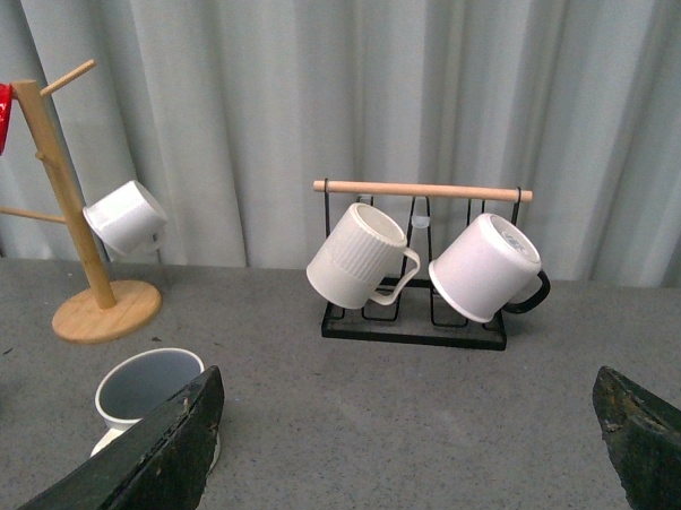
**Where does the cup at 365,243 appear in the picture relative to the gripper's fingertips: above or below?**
Above.

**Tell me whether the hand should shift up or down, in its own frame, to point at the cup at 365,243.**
Down.

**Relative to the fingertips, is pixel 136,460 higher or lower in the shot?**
Lower.

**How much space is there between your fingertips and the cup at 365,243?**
About 37 centimetres.

